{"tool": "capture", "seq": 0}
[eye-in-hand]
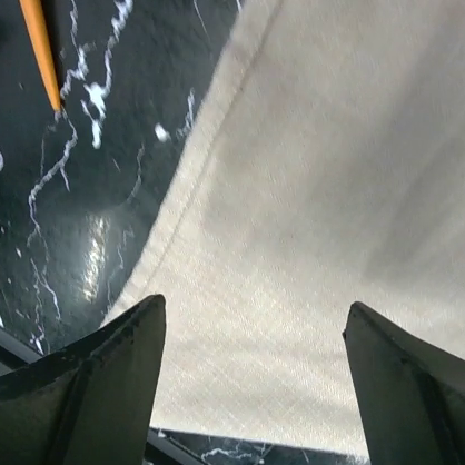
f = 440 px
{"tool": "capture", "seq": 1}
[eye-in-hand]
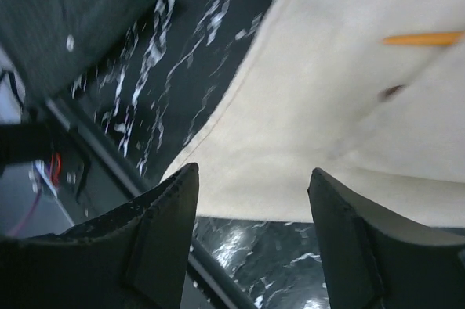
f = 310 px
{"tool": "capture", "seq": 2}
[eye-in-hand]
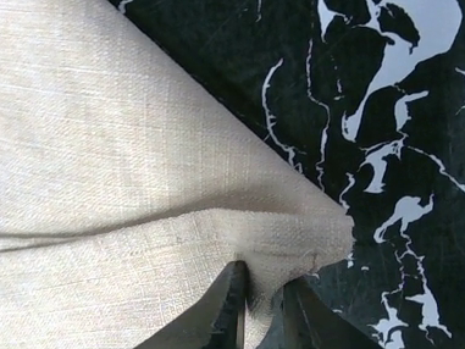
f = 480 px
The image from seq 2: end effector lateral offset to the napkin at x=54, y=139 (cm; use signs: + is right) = -7
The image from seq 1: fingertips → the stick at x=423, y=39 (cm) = 13
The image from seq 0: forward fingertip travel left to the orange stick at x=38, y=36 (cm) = 9
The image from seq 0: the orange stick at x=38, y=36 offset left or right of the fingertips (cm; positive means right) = -8
